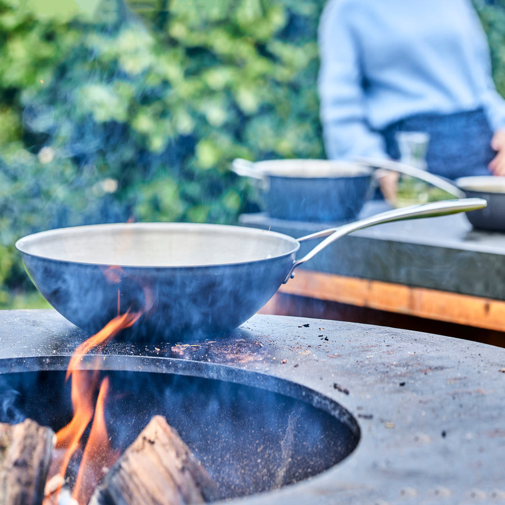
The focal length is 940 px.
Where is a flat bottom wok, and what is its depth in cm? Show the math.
Location: (177, 272)
Edge pixels: (36, 285), (483, 205)
Apparent size = √((483 - 36)² + (285 - 205)²) = 454 px
Actual size ≈ 45.1 cm
Distance from the camera = focal length × actual size / apparent size = 940 × 45.1 / 454 = 93.4 cm
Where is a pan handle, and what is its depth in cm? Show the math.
Location: (389, 218)
Edge pixels: (293, 264), (485, 200)
Apparent size = √((485 - 293)² + (264 - 200)²) = 202 px
Actual size ≈ 21.6 cm
Distance from the camera = focal length × actual size / apparent size = 940 × 21.6 / 202 = 100.5 cm
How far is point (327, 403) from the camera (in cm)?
85.1
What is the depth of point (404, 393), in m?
0.855
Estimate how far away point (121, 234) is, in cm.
107.2
